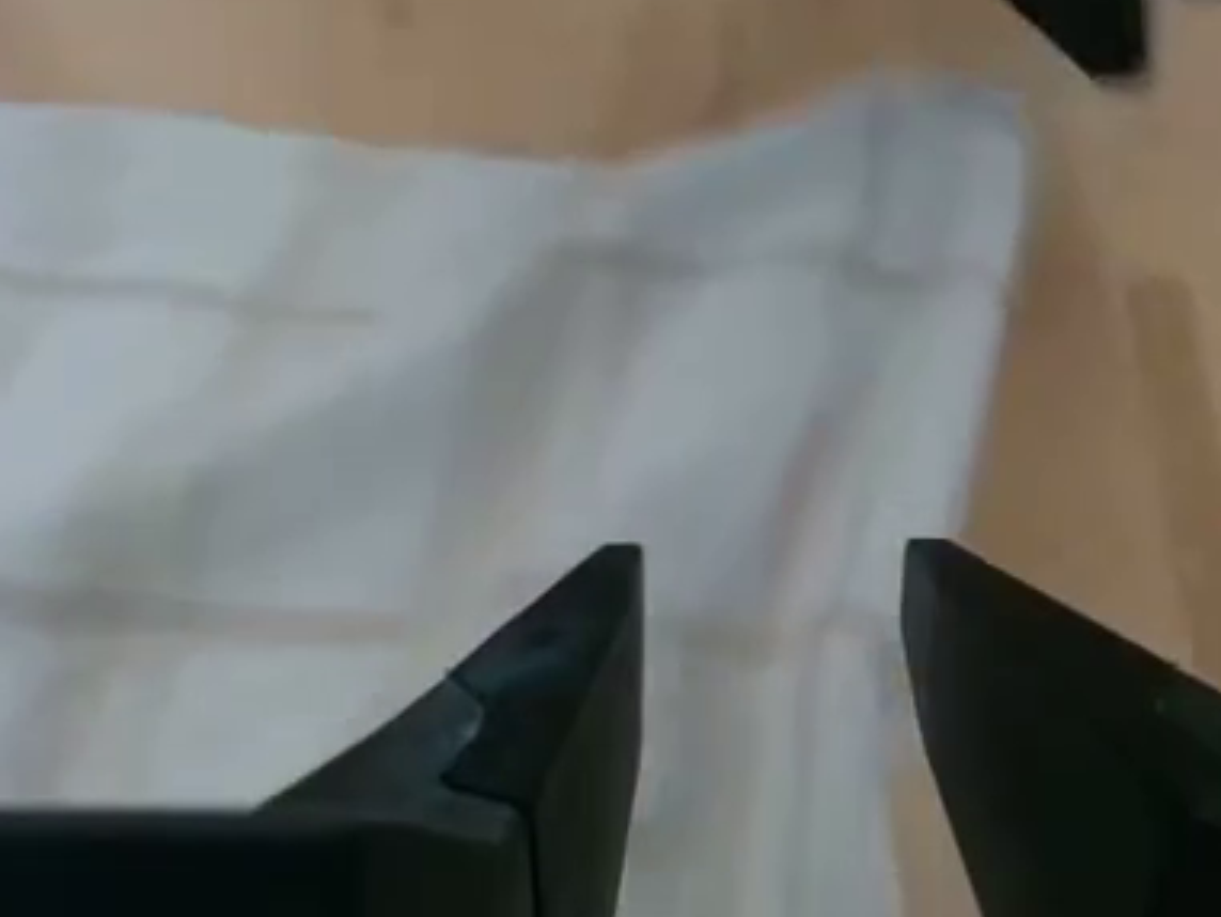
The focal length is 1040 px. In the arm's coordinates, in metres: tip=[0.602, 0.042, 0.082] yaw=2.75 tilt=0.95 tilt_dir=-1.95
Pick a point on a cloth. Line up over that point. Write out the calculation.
Cloth: pixel (136, 392)
Going straight down, the gripper lands at: (746, 789)
Error right in the image ≈ -0.121 m
Error up in the image ≈ 0.078 m
Image right, in the arm's axes = (cos(yaw), sin(yaw)) = (cos(2.75), sin(2.75)) = (-0.924, 0.382)
Image up, in the arm's axes = (-sin(yaw), cos(yaw)) = (-0.382, -0.924)
Move = error right × image right + error up × image up = -0.121 × (-0.924, 0.382) + 0.078 × (-0.382, -0.924) = (0.082, -0.118) m
Target = tip + move = (0.602, 0.042) + (0.082, -0.118) = (0.684, -0.076) m
Distance to move = √(0.082² + (-0.118)²) = 0.144 m
Lined up to begin with (within 0.02 m)? 0.144 ≥ 0.02, so no
